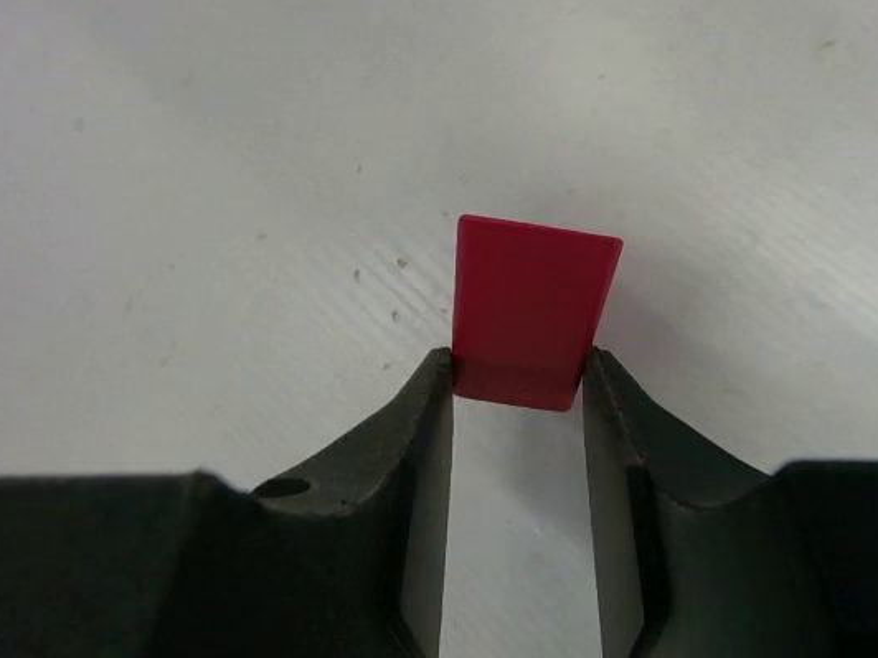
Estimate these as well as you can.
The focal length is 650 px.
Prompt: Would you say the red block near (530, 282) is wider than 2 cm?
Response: Yes.

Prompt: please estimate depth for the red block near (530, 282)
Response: Around 13.5 cm.

